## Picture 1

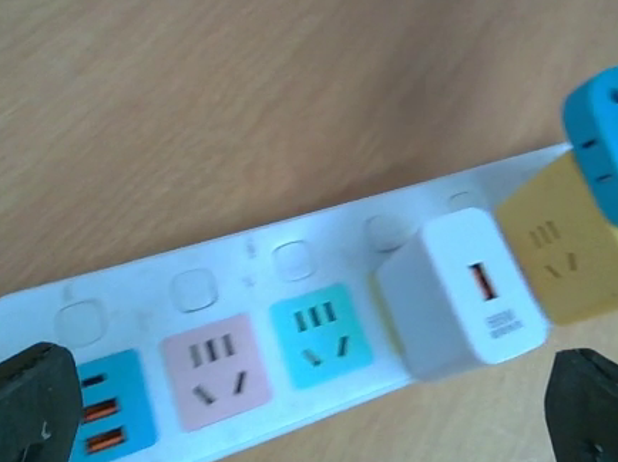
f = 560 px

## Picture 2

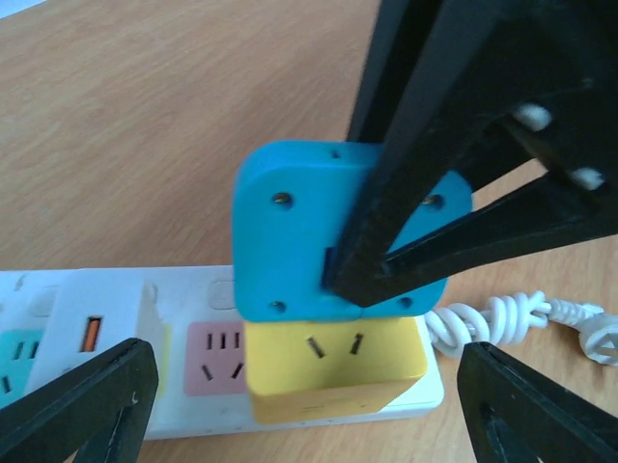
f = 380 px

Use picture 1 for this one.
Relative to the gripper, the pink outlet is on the left.
